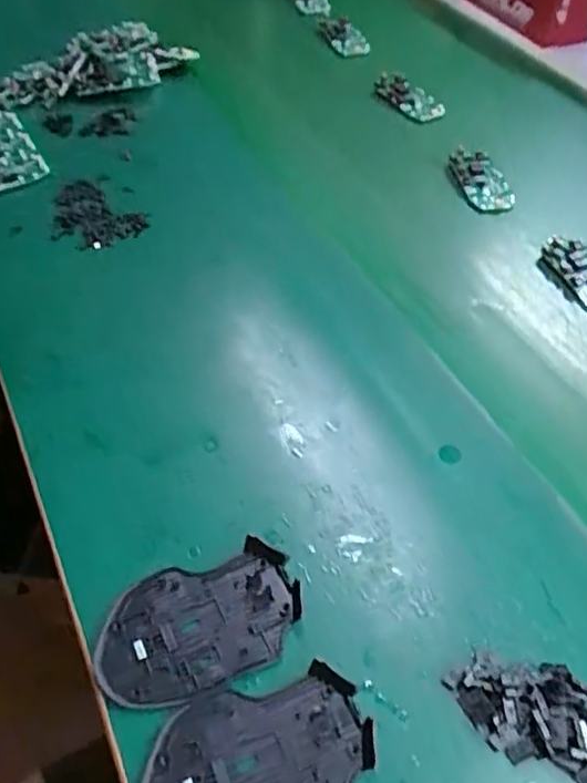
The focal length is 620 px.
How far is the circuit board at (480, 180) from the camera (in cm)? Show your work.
Endpoints: (457, 147), (508, 211)
Physical span ≈ 8.1 cm
Apparent span = √((508 − 457)² + (211 − 147)²) = 82 px
Distance = focal length × physical span / apparent span = 620 × 8.1 / 82 = 61.2 cm
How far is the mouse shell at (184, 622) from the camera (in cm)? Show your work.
Endpoints: (94, 677), (300, 582)
Physical span ≈ 12.7 cm
Apparent span = √((300 − 94)² + (677 − 582)²) = 227 px
Distance = focal length × physical span / apparent span = 620 × 12.7 / 227 = 34.7 cm
